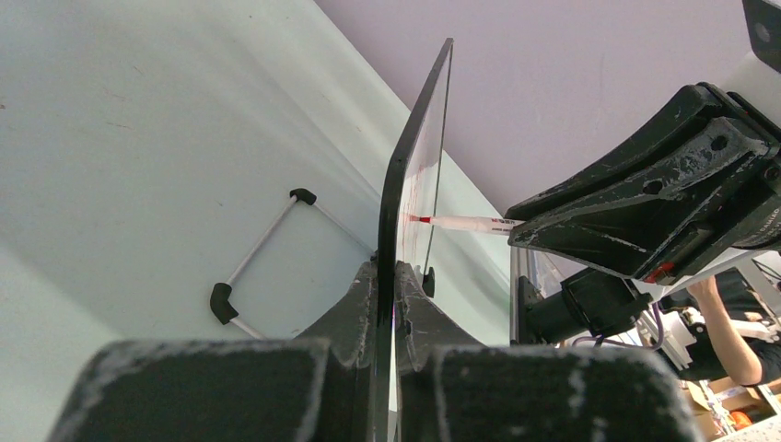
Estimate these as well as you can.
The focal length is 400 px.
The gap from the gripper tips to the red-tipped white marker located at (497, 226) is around 11 centimeters.
